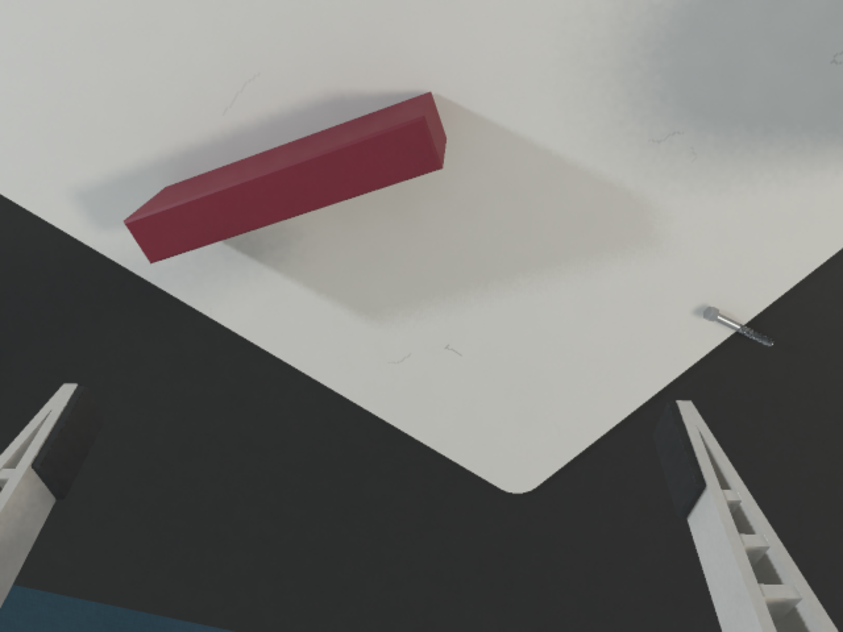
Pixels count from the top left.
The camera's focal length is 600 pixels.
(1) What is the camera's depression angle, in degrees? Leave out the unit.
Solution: 58
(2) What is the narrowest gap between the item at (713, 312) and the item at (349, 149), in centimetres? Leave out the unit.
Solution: 10.9
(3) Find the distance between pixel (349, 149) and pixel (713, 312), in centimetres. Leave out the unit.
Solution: 13.6
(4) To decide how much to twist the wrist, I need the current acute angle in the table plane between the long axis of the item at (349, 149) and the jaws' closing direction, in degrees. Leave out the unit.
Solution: 21
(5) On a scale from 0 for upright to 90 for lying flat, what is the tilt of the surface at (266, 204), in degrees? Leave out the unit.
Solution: 90
